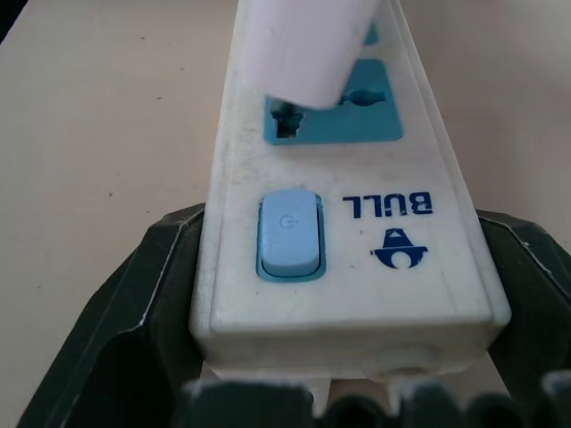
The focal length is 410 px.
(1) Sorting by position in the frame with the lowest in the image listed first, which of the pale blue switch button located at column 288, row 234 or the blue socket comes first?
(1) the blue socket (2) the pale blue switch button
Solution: 2
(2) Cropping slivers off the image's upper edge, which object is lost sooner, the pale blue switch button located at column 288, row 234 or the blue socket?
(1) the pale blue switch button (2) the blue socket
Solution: 2
